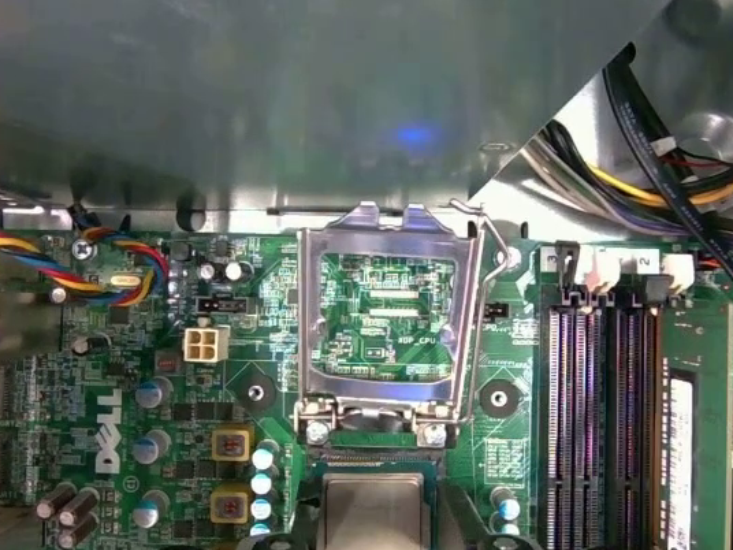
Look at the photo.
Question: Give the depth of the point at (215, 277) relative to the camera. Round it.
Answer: 16 centimeters

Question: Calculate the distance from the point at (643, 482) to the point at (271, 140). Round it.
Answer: 15 centimeters

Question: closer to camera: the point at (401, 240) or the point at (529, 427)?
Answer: the point at (401, 240)

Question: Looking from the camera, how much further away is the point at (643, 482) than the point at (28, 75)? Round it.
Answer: 9 centimeters

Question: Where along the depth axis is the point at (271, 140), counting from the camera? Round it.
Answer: 10 centimeters

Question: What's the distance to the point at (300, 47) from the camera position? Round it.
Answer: 6 centimeters

